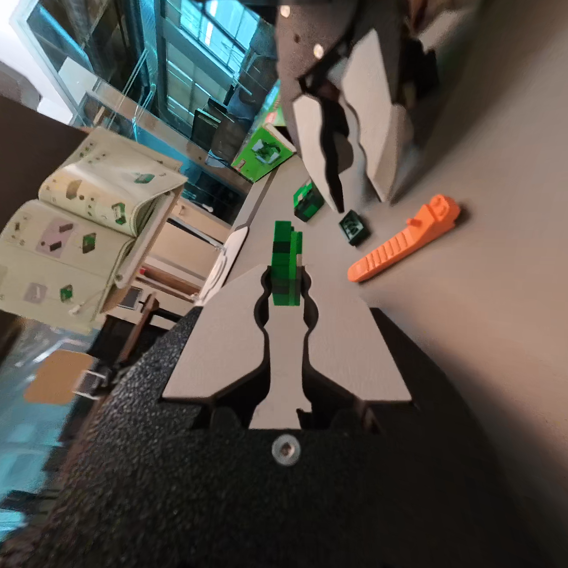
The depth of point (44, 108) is 2.785m.
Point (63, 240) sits 0.404m from the camera.
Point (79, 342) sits 3.322m from the camera.
